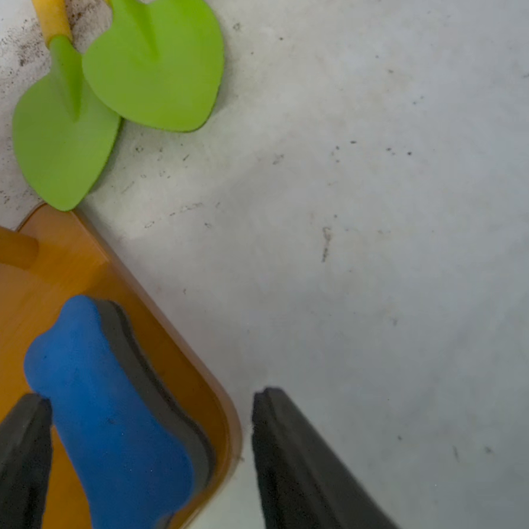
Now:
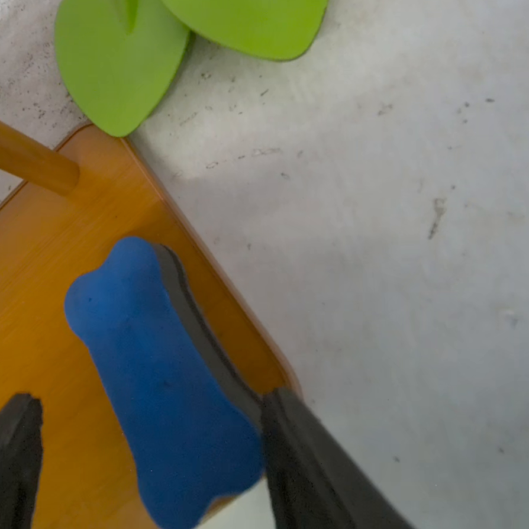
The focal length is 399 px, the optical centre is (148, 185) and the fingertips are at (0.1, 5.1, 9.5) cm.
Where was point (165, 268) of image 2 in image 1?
[107, 318]
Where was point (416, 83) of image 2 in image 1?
[298, 135]
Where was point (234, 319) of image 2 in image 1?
[173, 357]
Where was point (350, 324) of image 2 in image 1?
[271, 346]
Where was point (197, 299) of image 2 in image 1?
[140, 344]
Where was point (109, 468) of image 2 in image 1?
out of view
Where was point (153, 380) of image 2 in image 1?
[98, 420]
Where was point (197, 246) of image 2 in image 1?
[139, 297]
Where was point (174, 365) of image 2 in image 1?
[115, 403]
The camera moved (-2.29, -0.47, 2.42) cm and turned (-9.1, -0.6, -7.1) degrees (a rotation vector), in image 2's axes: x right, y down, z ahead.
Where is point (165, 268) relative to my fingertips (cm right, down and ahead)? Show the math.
Same point in image 1: (107, 318)
Lens distortion: small
Corrected for the turn = (107, 318) rotated by (9.1, 0.6, 7.1) degrees = (101, 245)
Disparity in x = 101 - 165 = -64 px
Pixels from centre = 101 - 148 = -47 px
Depth = (focal length · move right - pixels from centre · move ahead) / disparity = (399 · (-2.29) - (-47) · 2.42) / (-64) = (-913.71 - (-113.74)) / (-64) = -799.97 / (-64) = 12.5 cm
Right of the camera ≈ 0.5 cm
Down from the camera ≈ 2.4 cm
From the fingertips = (right, down, depth) - fingertips = (0.5, 2.4, 12.5) - (0.1, 5.1, 9.5) = (0.4, -2.7, 3.0) cm
Would closing now pinch that exact spot? no
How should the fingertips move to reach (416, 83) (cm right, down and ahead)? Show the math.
Same point in image 1: (298, 135)
Lens distortion: small
Corrected for the turn = (298, 135) rotated by (9.1, 0.6, 7.1) degrees = (317, 89)
Disparity in x = 317 - 416 = -99 px
Pixels from centre = 317 - 148 = 169 px
Depth = (focal length · move right - pixels from centre · move ahead) / disparity = (399 · (-2.29) - 169 · 2.42) / (-99) = (-913.71 - 408.98) / (-99) = -1322.69 / (-99) = 13.4 cm
Right of the camera ≈ 9.1 cm
Down from the camera ≈ -3.2 cm
From the fingertips = (right, down, depth) - fingertips = (9.1, -3.2, 13.4) - (0.1, 5.1, 9.5) = (9.0, -8.3, 3.9) cm
Would closing now pinch that exact spot? no
